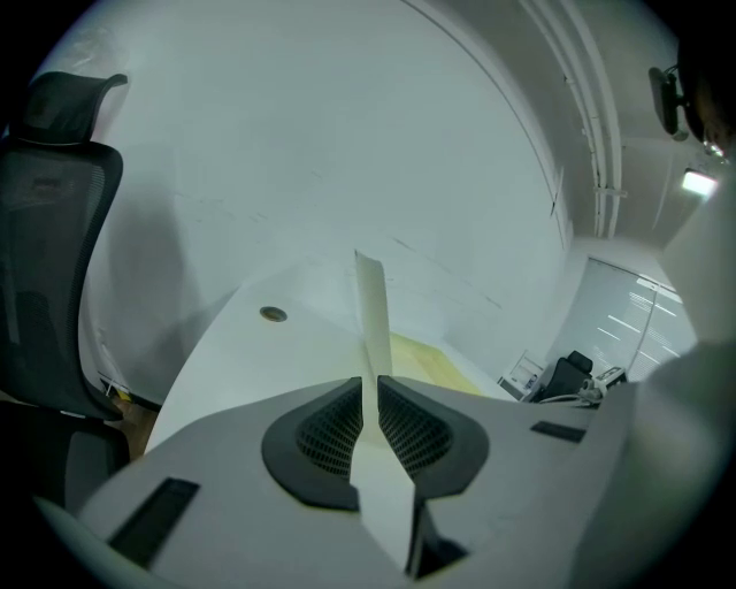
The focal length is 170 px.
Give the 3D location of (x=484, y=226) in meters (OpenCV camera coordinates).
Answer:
(0.556, -0.328, 0.724)

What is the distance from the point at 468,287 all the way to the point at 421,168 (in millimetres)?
599

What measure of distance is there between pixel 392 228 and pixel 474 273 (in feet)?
1.733

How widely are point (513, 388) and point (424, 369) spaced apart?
95.48 inches

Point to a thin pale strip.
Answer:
(372, 310)

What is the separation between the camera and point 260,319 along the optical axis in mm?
335

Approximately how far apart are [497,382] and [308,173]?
2.675 m

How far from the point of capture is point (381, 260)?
1.902 ft

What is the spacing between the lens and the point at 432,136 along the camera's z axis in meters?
0.484

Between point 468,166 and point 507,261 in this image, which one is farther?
point 507,261

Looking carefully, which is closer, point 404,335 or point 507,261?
point 404,335

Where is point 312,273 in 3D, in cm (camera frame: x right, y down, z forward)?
(-17.5, -6.1, 50.6)

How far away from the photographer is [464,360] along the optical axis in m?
0.670

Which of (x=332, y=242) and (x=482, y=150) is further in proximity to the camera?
(x=482, y=150)

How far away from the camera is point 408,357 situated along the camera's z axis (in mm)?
489

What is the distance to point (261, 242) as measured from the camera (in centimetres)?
42.2

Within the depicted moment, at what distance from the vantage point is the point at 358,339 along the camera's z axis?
45.6 cm

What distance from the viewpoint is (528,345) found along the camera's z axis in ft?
6.082
